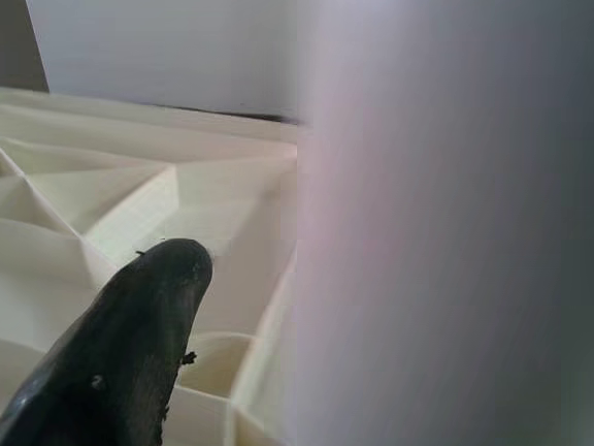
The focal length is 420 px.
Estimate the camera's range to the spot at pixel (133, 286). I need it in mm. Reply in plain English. That's 73 mm.
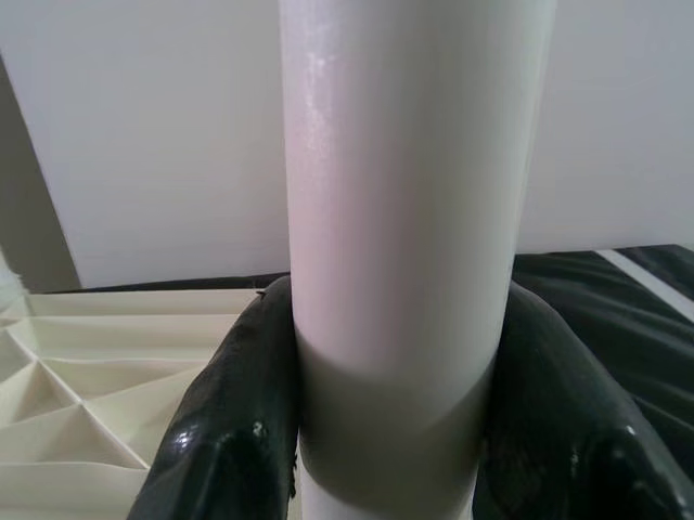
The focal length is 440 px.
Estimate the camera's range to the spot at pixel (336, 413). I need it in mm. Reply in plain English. That's 68 mm.
